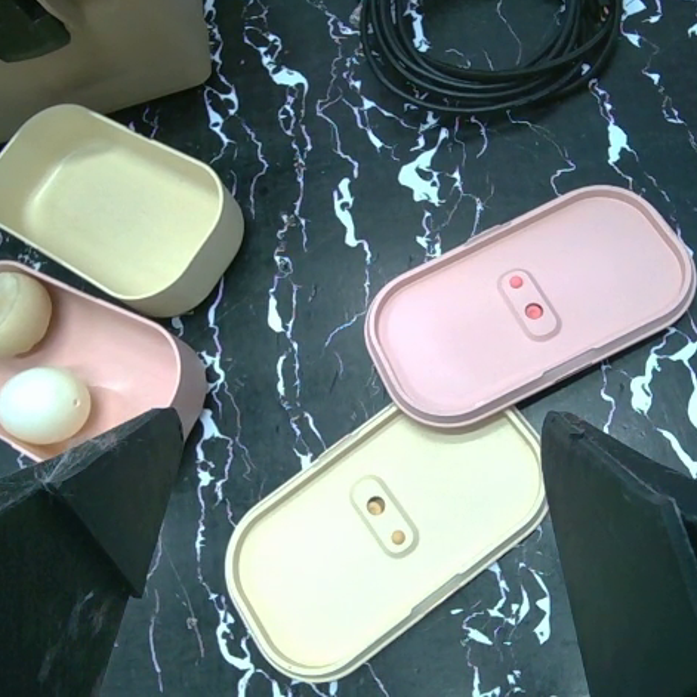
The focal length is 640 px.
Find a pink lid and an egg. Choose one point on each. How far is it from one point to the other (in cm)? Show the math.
Pink lid: pixel (573, 281), depth ≈ 37.0 cm
Egg: pixel (45, 397), depth ≈ 37.8 cm
Difference across the image ≈ 31.7 cm
Depth difference = 37.8 - 37.0 = 0.8 cm
Total distance = √(difference across the image² + depth difference²) = √(31.7² + 0.8²) = 31.7 cm
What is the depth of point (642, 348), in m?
0.36
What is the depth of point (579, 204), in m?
0.39
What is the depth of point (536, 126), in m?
0.42
